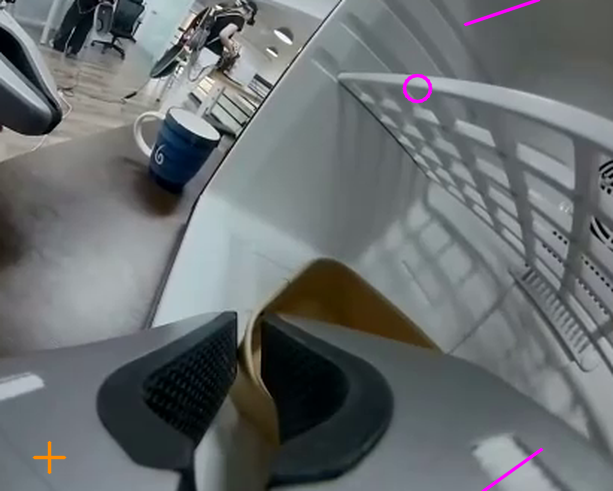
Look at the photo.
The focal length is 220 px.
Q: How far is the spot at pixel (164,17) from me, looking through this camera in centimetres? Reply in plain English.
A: I'd estimate 233.0 cm.
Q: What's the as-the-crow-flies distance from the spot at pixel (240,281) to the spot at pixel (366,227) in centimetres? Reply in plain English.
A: Close to 16.1 cm.
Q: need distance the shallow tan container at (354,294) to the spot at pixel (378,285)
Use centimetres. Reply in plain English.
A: About 11.3 cm.
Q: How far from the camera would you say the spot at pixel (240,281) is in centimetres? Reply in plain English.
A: Approximately 17.4 cm.
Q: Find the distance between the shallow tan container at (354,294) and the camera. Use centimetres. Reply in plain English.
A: Approximately 16.6 cm.
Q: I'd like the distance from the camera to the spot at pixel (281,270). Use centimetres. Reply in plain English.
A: 21.9 cm or so.
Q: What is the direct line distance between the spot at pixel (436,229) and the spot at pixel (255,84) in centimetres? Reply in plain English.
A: Roughly 289.2 cm.
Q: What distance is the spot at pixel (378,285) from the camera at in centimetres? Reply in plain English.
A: Estimated at 26.7 cm.
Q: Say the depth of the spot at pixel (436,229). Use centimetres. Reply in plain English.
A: The spot at pixel (436,229) sits about 23.9 cm away.
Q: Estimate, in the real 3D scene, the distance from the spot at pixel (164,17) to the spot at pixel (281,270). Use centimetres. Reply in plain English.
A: That's roughly 544.8 cm.
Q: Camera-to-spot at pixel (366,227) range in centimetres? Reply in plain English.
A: Depth: 27.0 cm.
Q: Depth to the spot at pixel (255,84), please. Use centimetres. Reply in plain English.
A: Maybe 225.9 cm.
